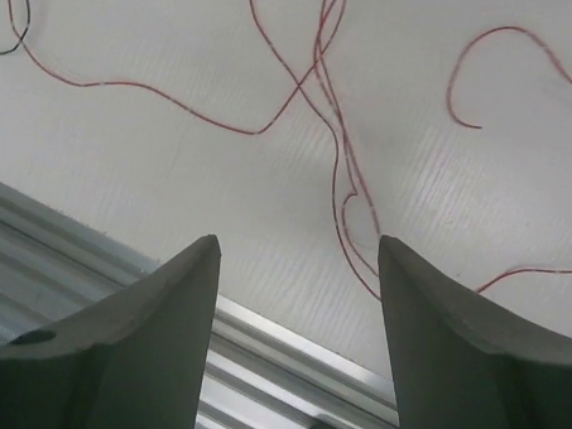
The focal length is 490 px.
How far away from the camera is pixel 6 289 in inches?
15.02

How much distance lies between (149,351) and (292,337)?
27.4 centimetres

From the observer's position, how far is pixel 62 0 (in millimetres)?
344

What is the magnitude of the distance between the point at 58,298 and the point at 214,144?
16.8 centimetres

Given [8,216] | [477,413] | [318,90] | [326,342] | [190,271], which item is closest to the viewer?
[477,413]

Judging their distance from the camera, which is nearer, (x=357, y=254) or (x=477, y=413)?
(x=477, y=413)

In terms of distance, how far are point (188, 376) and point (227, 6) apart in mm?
276

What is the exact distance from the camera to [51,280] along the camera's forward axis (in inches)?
14.78

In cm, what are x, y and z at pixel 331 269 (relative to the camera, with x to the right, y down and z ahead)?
(3.1, 3.7, 33.9)

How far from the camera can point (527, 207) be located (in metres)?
0.311

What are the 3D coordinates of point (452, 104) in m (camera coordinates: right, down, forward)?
(0.107, -0.071, 0.310)

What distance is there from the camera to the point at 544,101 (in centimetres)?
30.1

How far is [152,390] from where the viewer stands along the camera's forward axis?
8.7 cm

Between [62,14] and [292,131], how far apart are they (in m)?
0.185

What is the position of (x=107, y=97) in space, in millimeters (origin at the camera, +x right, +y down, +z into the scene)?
(-126, -83, 349)

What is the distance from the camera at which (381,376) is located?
34.3 cm

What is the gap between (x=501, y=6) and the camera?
29.7 centimetres

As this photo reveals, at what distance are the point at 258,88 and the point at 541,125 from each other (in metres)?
0.184

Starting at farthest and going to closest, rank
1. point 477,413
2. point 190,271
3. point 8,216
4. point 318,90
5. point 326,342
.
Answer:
point 8,216 > point 326,342 > point 318,90 > point 190,271 > point 477,413

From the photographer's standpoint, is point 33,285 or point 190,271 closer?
point 190,271

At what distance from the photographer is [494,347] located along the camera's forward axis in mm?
69

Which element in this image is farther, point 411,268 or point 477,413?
point 411,268

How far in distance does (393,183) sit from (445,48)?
0.303 ft
